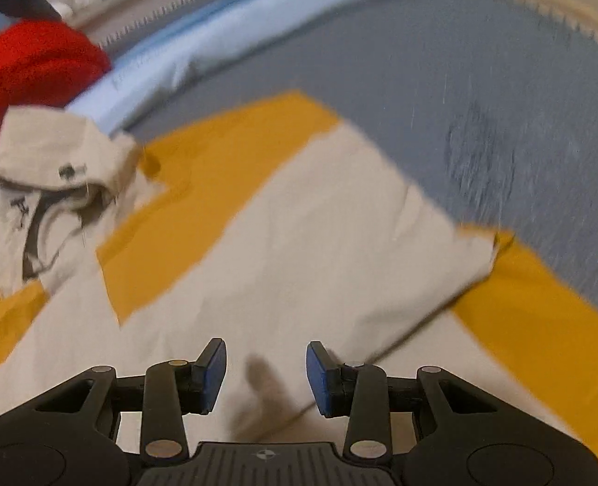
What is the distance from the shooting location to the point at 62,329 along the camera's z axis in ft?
0.81

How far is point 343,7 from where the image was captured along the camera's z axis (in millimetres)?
543

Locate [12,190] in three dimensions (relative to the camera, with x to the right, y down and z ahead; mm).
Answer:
(-379, -80, 343)

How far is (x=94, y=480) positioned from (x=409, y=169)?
0.30 metres

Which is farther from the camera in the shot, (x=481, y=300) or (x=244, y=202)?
(x=244, y=202)

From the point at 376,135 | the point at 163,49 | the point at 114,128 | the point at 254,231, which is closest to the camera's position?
the point at 254,231

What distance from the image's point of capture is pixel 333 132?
286mm

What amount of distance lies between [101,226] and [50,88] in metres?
0.39

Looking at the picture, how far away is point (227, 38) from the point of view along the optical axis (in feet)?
1.64

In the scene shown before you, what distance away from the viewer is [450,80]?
36.0cm

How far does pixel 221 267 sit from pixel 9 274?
0.874 ft

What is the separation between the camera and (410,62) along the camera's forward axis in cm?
39.7

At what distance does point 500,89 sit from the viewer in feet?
1.10

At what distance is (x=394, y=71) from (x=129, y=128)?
0.38 metres

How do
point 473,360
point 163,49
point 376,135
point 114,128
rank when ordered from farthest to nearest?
point 163,49 > point 114,128 > point 376,135 > point 473,360

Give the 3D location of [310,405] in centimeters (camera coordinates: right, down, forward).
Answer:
(0.8, 9.2, 18.1)

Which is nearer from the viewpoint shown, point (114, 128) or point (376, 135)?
point (376, 135)

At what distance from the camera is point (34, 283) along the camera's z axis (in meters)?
0.27

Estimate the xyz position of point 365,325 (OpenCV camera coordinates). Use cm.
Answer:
(4.0, 4.8, 19.7)

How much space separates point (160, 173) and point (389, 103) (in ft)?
0.85

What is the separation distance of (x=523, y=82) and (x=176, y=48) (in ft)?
1.85

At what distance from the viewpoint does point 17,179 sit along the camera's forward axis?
32.7 cm

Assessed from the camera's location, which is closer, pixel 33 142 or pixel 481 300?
pixel 481 300
